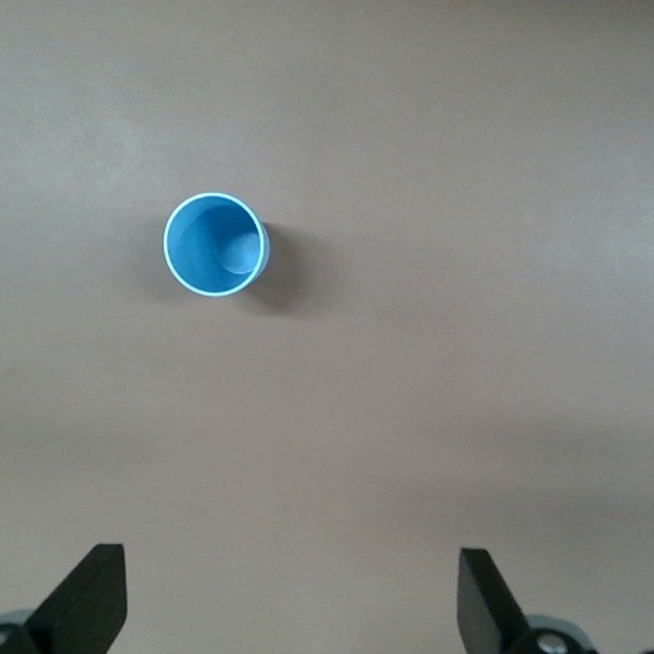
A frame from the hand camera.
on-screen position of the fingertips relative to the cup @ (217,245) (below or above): below
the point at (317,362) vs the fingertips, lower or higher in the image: higher
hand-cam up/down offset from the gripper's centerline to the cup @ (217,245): up 11.8 cm
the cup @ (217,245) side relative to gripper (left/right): left
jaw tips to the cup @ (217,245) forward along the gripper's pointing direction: 38.9 cm
